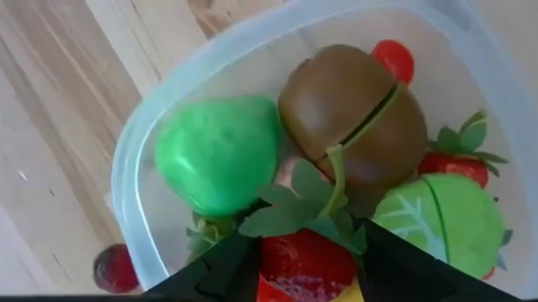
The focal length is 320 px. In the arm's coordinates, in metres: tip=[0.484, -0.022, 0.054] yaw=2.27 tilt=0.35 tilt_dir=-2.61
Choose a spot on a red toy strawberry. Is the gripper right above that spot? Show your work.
Red toy strawberry: pixel (313, 243)
Going straight down, the gripper lands at: (313, 234)
Error right in the image ≈ -0.003 m
Error up in the image ≈ 0.000 m
Image right, in the arm's axes = (cos(yaw), sin(yaw)) = (cos(2.27), sin(2.27)) = (-0.644, 0.765)
Image up, in the arm's axes = (-sin(yaw), cos(yaw)) = (-0.765, -0.644)
Move = error right × image right + error up × image up = -0.003 × (-0.644, 0.765) + 0.000 × (-0.765, -0.644) = (0.002, -0.002) m
Goal = tip + move = (0.484, -0.022) + (0.002, -0.002) = (0.486, -0.024) m
Length of the move = √(0.002² + (-0.002)²) = 0.003 m
Lined up (within 0.02 m)? 0.003 < 0.02, so yes
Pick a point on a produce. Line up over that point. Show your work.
Produce: pixel (217, 142)
Going straight down, the gripper lands at: (313, 234)
Error right in the image ≈ -0.034 m
Error up in the image ≈ 0.033 m
Image right, in the arm's axes = (cos(yaw), sin(yaw)) = (cos(2.27), sin(2.27)) = (-0.644, 0.765)
Image up, in the arm's axes = (-sin(yaw), cos(yaw)) = (-0.765, -0.644)
Move = error right × image right + error up × image up = -0.034 × (-0.644, 0.765) + 0.033 × (-0.765, -0.644) = (-0.003, -0.047) m
Goal = tip + move = (0.484, -0.022) + (-0.003, -0.047) = (0.481, -0.069) m
Length of the move = √((-0.003)² + (-0.047)²) = 0.047 m
Lined up to begin with (within 0.02 m)? 0.047 ≥ 0.02, so no
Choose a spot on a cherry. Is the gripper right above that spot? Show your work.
Cherry: pixel (115, 273)
Going straight down, the gripper lands at: (313, 234)
Error right in the image ≈ -0.087 m
Error up in the image ≈ -0.025 m
Image right, in the arm's axes = (cos(yaw), sin(yaw)) = (cos(2.27), sin(2.27)) = (-0.644, 0.765)
Image up, in the arm's axes = (-sin(yaw), cos(yaw)) = (-0.765, -0.644)
Move = error right × image right + error up × image up = -0.087 × (-0.644, 0.765) + (-0.025) × (-0.765, -0.644) = (0.075, -0.050) m
Goal = tip + move = (0.484, -0.022) + (0.075, -0.050) = (0.559, -0.072) m
Length of the move = √(0.075² + (-0.050)²) = 0.090 m
Lined up (within 0.02 m)? 0.090 ≥ 0.02, so no
